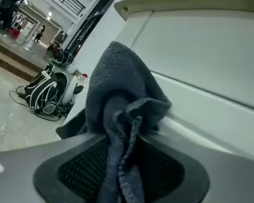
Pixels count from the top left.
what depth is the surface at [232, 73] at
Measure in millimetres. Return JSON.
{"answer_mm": 78}
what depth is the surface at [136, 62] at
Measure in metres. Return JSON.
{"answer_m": 0.101}
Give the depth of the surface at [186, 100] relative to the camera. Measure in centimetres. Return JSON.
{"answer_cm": 9.7}
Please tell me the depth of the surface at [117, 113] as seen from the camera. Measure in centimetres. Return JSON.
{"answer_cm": 10.2}
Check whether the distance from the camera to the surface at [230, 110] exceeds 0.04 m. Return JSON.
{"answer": true}
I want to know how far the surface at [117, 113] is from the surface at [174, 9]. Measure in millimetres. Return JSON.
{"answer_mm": 140}
